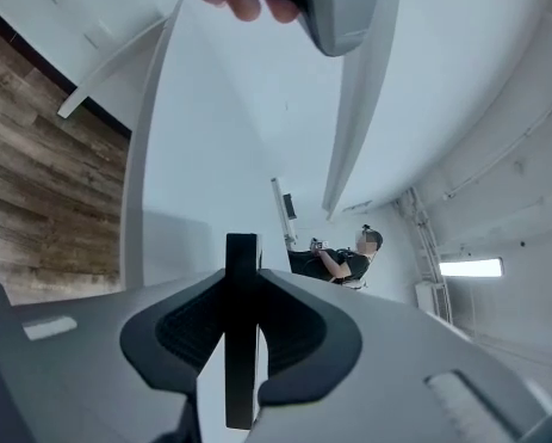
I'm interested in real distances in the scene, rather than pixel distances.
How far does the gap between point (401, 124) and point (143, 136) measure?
4.936 ft

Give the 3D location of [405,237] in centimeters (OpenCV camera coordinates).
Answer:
(269.0, 40.6, 351.0)

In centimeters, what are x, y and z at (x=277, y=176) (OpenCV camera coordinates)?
(1.7, -43.0, 170.4)

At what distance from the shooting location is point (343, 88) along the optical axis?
84.9 centimetres

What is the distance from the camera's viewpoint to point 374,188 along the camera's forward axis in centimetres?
239.4

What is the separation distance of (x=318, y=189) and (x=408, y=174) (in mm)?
1313

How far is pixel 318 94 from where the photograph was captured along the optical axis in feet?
2.82

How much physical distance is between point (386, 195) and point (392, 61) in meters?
2.86

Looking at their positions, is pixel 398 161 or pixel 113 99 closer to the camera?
pixel 113 99

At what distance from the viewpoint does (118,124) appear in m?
0.68

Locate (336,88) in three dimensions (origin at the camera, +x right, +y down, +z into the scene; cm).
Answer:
(36.9, -71.9, 84.2)

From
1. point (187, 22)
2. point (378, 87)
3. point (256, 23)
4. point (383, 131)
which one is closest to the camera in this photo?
point (187, 22)

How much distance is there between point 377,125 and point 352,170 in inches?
23.14

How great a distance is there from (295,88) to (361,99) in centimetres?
46.7

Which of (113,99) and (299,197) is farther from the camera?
(299,197)

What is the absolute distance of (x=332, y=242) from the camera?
3.75 m

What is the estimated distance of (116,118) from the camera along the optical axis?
639 millimetres

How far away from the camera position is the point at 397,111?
91.9 cm

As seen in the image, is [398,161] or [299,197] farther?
[299,197]

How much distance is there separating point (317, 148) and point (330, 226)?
263.9cm

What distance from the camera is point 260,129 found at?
102.9 cm

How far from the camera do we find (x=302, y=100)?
0.88m

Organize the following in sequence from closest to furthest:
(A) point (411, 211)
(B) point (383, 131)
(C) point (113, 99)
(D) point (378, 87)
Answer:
(C) point (113, 99) < (D) point (378, 87) < (B) point (383, 131) < (A) point (411, 211)
